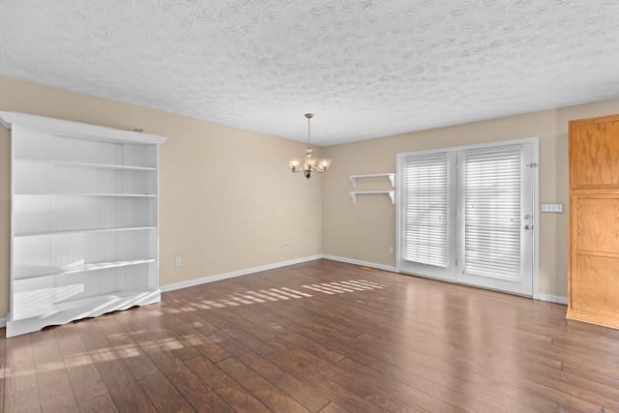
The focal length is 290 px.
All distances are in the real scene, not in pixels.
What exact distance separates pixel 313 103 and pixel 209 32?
5.90 feet

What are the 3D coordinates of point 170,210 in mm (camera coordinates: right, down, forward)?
(-2090, 58, 4305)

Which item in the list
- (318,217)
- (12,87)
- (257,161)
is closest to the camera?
(12,87)

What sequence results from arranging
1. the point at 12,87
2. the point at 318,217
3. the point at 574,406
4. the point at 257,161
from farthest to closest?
the point at 318,217
the point at 257,161
the point at 12,87
the point at 574,406

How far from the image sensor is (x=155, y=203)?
12.6 ft

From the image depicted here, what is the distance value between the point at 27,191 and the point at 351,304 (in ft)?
13.0

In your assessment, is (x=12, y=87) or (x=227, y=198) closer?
(x=12, y=87)

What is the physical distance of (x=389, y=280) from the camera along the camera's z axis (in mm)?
4918

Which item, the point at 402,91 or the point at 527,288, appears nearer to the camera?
the point at 402,91

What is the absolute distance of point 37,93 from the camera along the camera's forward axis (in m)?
3.23

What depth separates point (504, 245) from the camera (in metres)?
4.27

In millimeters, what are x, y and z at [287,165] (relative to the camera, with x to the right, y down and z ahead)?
(-456, -851, 5984)

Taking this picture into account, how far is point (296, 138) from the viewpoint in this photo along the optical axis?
5930 mm

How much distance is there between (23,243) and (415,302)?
4674mm

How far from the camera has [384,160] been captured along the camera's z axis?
18.6 ft

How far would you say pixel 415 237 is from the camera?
17.2 ft

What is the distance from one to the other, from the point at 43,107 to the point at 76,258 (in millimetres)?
1792

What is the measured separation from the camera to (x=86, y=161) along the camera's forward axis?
11.7 feet

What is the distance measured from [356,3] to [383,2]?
18cm

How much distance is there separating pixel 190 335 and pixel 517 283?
4.44m

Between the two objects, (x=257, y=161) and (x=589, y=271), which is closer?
(x=589, y=271)

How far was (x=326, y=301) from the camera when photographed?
3896 millimetres

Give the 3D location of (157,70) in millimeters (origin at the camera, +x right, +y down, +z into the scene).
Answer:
(-1533, -1373, 2877)
